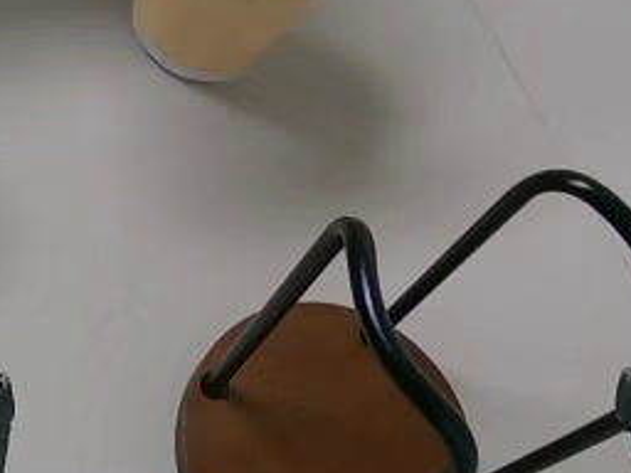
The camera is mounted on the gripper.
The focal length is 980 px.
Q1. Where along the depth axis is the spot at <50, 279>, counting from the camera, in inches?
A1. ~12.7 in

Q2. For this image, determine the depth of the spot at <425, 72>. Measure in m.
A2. ~0.438 m

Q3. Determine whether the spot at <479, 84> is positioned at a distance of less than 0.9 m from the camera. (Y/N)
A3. Y

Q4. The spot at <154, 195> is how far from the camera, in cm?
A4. ~35.3 cm

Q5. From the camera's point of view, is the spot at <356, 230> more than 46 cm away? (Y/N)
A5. N

